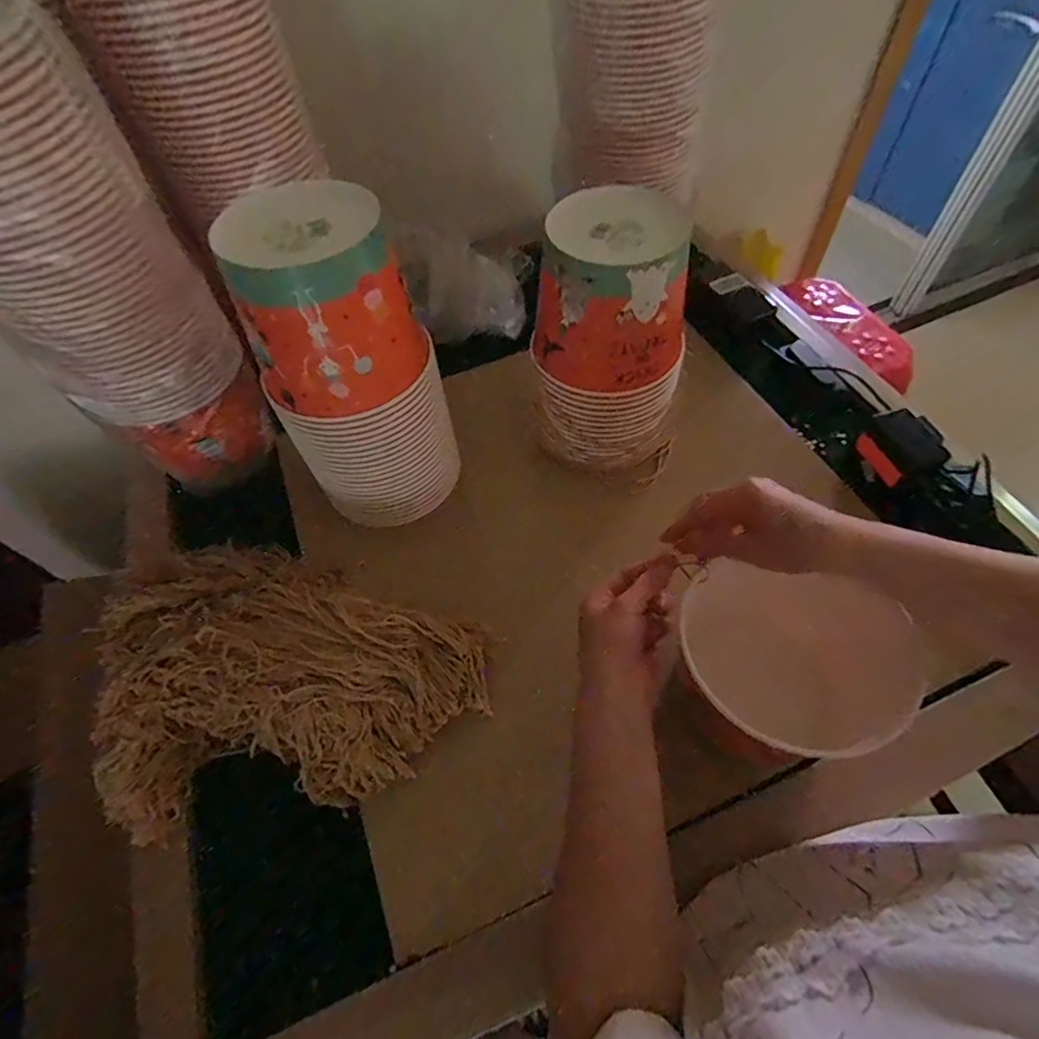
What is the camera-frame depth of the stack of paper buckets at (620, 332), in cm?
57.1
